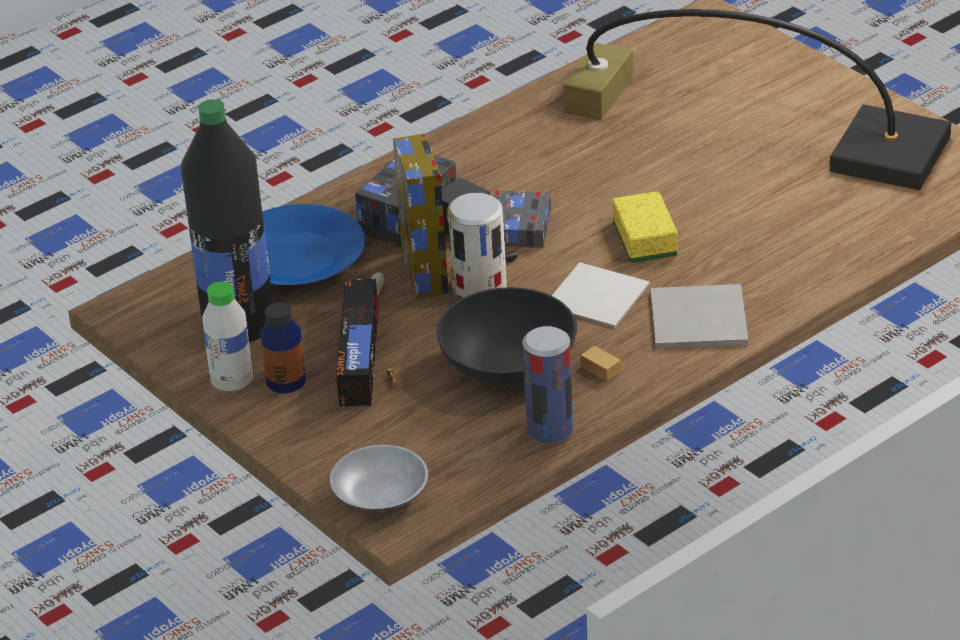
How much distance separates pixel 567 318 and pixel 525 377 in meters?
0.179

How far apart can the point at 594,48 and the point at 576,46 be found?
1723 millimetres

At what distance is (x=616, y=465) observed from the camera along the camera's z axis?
14.688ft

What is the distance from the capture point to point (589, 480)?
14.603ft

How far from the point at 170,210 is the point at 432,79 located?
24.51 inches

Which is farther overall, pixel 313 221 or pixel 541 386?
pixel 313 221

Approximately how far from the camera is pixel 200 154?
3.225m

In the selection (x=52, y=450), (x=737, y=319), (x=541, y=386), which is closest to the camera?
(x=541, y=386)

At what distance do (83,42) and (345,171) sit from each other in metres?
0.733

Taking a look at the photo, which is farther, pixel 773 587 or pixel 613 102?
pixel 613 102

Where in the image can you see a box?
(525, 217)

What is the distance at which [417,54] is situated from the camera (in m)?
5.491

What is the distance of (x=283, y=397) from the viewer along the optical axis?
10.765 ft

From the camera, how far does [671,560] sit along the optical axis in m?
2.752

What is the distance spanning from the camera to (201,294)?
10.975 ft

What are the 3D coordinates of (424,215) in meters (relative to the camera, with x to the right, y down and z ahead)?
(-0.066, -0.125, 3.350)

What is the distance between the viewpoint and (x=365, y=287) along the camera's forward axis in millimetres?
3366

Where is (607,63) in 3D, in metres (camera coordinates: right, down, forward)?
(0.169, -0.341, 3.730)
